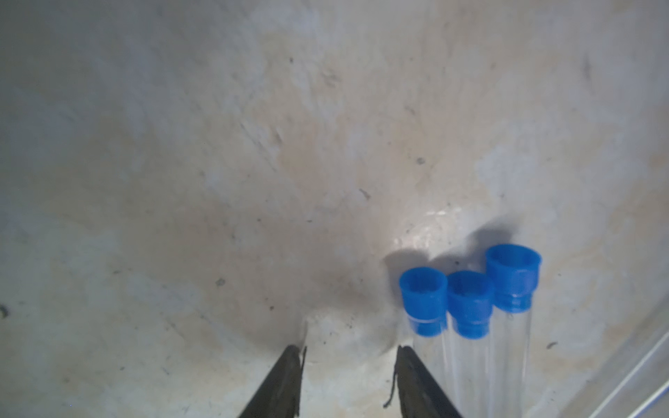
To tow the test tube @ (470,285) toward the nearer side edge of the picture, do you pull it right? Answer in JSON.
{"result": "yes"}
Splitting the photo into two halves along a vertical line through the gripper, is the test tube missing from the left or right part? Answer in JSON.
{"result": "left"}
